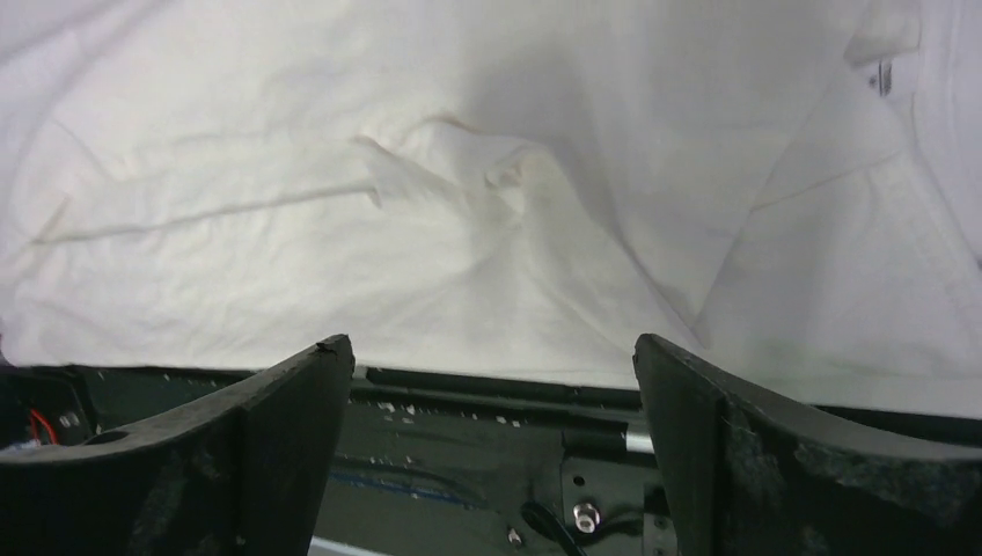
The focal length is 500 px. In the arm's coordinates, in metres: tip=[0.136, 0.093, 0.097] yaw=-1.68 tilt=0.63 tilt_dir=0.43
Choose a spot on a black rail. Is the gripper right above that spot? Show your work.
Black rail: pixel (498, 392)
Where the gripper would land: (567, 258)
Offset right in the picture ≈ -0.035 m
Offset up in the picture ≈ -0.079 m
Picture right, in the arm's axes = (cos(yaw), sin(yaw)) = (cos(-1.68), sin(-1.68)) = (-0.109, -0.994)
Picture up, in the arm's axes = (-sin(yaw), cos(yaw)) = (0.994, -0.109)
Move = offset right · picture right + offset up · picture up = -0.035 · (-0.109, -0.994) + (-0.079) · (0.994, -0.109) = (-0.075, 0.043) m
Goal = tip + move = (0.136, 0.093) + (-0.075, 0.043) = (0.061, 0.136) m
Distance to move = √((-0.075)² + 0.043²) = 0.086 m
Lined up (within 0.02 m)? 0.086 ≥ 0.02, so no
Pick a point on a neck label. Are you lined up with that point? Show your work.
Neck label: pixel (882, 77)
Where the gripper would land: (567, 258)
Offset right in the picture ≈ 0.109 m
Offset up in the picture ≈ 0.076 m
Picture right, in the arm's axes = (cos(yaw), sin(yaw)) = (cos(-1.68), sin(-1.68)) = (-0.109, -0.994)
Picture up, in the arm's axes = (-sin(yaw), cos(yaw)) = (0.994, -0.109)
Move = offset right · picture right + offset up · picture up = 0.109 · (-0.109, -0.994) + 0.076 · (0.994, -0.109) = (0.064, -0.117) m
Goal = tip + move = (0.136, 0.093) + (0.064, -0.117) = (0.200, -0.024) m
Distance to move = √(0.064² + (-0.117)²) = 0.133 m
Lined up (within 0.02 m)? 0.133 ≥ 0.02, so no
